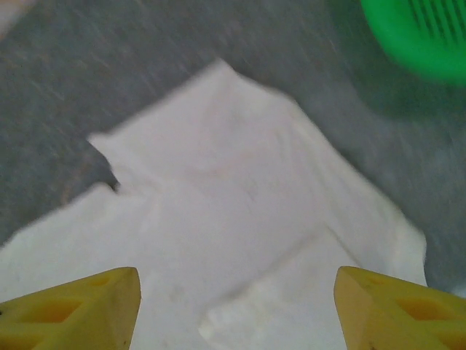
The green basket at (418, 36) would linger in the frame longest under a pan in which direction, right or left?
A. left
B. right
B
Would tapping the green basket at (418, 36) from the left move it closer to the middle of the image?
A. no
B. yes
A
